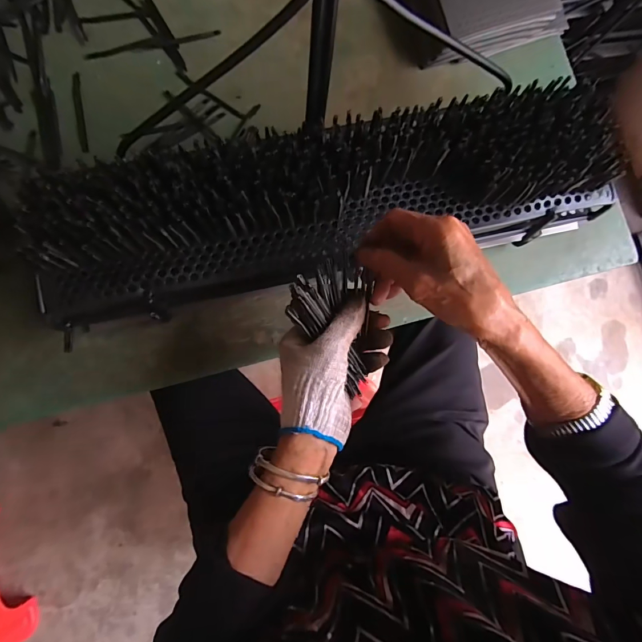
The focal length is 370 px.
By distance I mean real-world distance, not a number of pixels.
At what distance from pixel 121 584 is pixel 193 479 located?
28.62 inches

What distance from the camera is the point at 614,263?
1.655 feet

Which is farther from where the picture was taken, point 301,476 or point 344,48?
point 344,48

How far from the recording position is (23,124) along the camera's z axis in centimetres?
46.3

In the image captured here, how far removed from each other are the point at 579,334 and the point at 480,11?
0.976 metres

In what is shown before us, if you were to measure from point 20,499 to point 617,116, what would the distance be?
6.651ft

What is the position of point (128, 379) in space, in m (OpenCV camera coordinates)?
(-0.225, 0.070, 0.436)

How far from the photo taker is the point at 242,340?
17.84 inches

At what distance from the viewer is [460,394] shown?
0.521 meters

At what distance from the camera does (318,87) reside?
351 millimetres

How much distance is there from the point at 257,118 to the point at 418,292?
13.95 inches

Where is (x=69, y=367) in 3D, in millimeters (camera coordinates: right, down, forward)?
(-290, 54, 429)

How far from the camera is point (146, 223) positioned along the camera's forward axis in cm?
34.3

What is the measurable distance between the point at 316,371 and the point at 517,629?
20.3 cm

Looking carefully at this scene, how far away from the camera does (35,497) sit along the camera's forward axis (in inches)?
36.86

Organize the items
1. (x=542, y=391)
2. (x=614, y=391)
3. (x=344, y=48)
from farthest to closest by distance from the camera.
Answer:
(x=614, y=391)
(x=344, y=48)
(x=542, y=391)

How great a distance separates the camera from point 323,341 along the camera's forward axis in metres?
0.309

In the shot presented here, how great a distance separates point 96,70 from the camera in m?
0.482

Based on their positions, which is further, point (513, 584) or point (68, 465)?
point (68, 465)

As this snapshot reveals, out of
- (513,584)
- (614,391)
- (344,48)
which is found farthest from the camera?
(614,391)

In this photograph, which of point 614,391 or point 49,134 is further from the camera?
point 614,391

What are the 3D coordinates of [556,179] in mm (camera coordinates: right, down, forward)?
(235, -140, 376)

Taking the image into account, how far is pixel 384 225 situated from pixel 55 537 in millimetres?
1143
